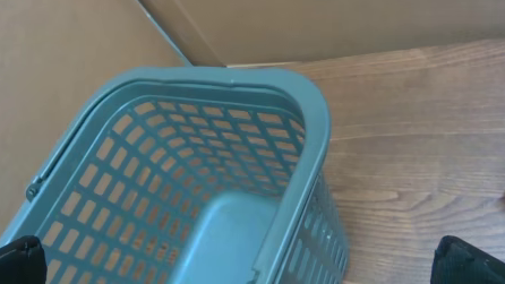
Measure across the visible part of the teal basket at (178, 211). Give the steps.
Physical size ≈ 31.3 cm
Edges: (27, 198), (331, 198)
Apparent size = 331 - 27 = 304 px
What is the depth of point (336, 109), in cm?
60.4
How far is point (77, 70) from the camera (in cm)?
65.2
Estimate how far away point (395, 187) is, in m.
0.487
